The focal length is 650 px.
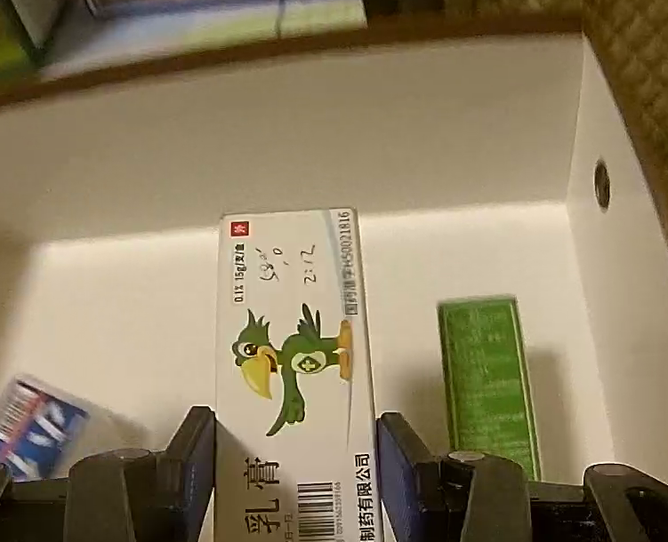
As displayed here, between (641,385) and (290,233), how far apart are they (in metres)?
0.142

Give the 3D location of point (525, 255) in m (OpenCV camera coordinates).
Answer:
(0.094, -0.008, 0.319)

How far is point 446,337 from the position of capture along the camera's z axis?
9.31 inches

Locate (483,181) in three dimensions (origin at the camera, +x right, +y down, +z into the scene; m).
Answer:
(0.074, -0.044, 0.322)

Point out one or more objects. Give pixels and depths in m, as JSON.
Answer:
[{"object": "green carton", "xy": [485, 382], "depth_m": 0.223}, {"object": "ointment carton", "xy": [292, 362], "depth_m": 0.143}, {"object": "small blue-and-white pack", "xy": [34, 426], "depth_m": 0.265}]

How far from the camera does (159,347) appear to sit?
319mm

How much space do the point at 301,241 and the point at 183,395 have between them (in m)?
0.170

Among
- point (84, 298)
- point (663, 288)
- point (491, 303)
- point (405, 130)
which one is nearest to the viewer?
point (663, 288)

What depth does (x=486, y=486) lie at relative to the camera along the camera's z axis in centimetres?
8.8

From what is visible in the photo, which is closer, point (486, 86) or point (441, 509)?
point (441, 509)

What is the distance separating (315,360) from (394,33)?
6.41 inches

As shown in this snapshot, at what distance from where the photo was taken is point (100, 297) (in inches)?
13.54

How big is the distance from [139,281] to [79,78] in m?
0.116

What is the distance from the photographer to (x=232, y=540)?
124 millimetres

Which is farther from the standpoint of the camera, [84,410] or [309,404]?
[84,410]

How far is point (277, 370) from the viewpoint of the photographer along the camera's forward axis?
14.3cm

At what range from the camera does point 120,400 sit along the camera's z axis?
0.306m

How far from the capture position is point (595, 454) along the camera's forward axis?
10.10 inches
